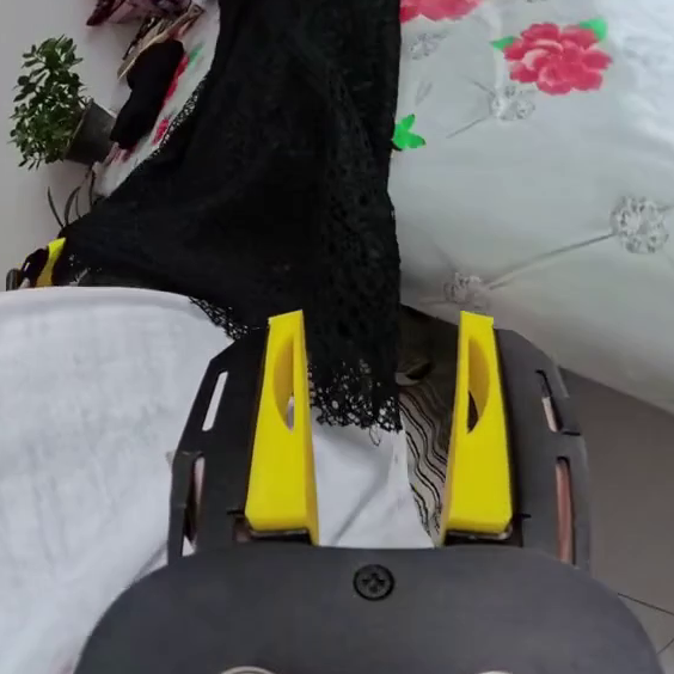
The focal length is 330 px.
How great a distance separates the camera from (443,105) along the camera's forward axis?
204 mm

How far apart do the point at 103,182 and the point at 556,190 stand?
1256mm

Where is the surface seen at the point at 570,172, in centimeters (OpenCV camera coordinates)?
(13.5, -9.5, 15.1)

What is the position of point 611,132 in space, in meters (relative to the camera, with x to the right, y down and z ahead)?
(0.161, -0.120, 0.133)

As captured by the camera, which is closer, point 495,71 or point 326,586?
point 326,586

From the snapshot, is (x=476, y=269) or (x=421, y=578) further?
(x=476, y=269)

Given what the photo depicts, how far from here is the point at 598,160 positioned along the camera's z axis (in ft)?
0.461

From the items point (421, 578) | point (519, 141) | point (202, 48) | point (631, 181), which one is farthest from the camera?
point (202, 48)

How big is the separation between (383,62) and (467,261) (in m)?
0.188

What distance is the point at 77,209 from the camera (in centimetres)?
105.4

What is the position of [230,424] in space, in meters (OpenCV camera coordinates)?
(-0.027, 0.022, 0.080)

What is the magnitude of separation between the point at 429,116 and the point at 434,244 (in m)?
0.102

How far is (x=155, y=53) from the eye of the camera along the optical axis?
1.872ft

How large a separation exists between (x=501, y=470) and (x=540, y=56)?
0.266m

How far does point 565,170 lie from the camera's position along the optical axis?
15.3 cm

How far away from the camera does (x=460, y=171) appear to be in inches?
7.64

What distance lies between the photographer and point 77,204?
1.049m

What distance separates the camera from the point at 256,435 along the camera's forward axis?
0.077 meters

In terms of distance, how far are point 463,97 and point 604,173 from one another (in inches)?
4.56

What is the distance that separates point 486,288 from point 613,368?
9.2cm

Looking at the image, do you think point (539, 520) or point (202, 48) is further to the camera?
point (202, 48)

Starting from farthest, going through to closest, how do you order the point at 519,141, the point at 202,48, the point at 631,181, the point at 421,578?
1. the point at 202,48
2. the point at 519,141
3. the point at 631,181
4. the point at 421,578

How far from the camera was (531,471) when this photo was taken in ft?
0.203
